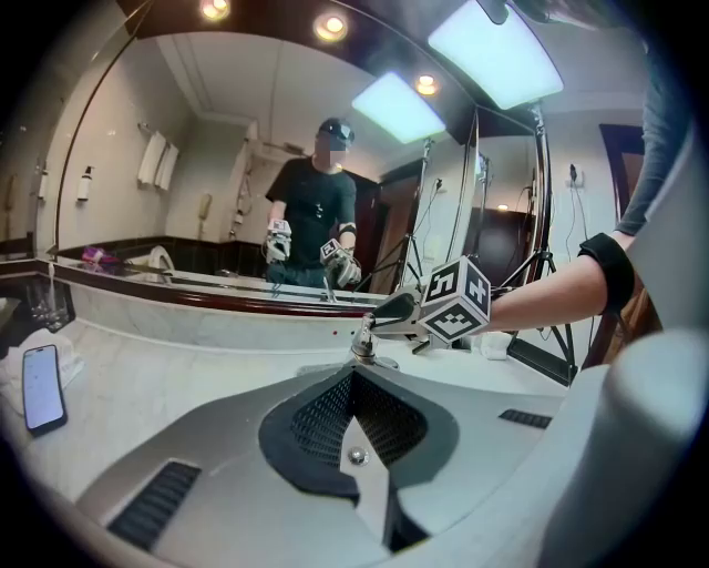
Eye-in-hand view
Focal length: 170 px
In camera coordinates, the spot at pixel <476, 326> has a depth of 17.1 centimetres.
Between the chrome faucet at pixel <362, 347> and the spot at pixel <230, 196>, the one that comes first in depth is the chrome faucet at pixel <362, 347>.
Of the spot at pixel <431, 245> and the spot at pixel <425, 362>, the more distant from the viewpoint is the spot at pixel <431, 245>.
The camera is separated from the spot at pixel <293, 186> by 85.2 centimetres.
